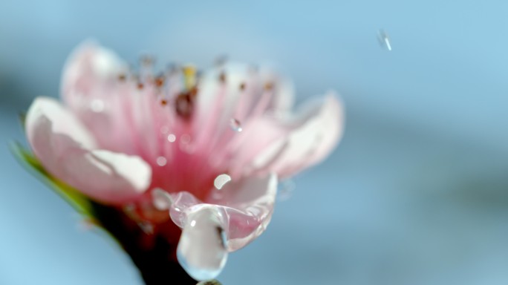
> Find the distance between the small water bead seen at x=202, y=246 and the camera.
0.088 m
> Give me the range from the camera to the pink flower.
0.125 m
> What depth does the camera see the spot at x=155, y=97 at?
0.128 m
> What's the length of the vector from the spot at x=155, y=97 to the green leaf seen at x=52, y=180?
0.018 m
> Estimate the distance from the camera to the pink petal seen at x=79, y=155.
0.110 m
